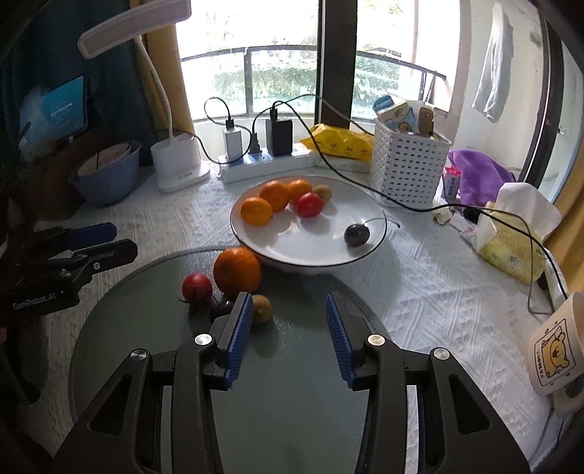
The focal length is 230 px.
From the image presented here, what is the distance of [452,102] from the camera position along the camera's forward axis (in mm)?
1285

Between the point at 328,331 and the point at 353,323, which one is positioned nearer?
the point at 353,323

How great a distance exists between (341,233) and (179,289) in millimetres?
188

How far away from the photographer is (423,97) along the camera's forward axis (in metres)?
1.481

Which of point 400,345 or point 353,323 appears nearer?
point 353,323

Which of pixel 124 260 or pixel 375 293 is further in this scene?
pixel 375 293

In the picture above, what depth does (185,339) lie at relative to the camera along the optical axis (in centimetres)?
16.5

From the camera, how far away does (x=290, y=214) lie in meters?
0.283

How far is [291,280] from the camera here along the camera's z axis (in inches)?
8.47

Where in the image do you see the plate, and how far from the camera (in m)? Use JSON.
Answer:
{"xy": [328, 251], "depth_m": 0.235}

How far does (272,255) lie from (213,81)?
6.268ft

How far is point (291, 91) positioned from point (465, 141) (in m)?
1.664

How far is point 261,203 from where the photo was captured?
0.251 meters

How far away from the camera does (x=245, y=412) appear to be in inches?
4.83

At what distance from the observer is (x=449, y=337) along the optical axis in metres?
0.156

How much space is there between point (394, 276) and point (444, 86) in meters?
2.184

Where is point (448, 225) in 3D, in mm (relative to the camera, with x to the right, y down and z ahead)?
(238, -20, 275)

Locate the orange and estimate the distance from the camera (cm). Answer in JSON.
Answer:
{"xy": [238, 268], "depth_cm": 17.9}

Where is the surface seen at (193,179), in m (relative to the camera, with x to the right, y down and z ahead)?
(-0.166, -0.102, 0.361)

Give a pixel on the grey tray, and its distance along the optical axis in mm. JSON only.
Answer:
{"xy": [292, 365], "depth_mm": 153}
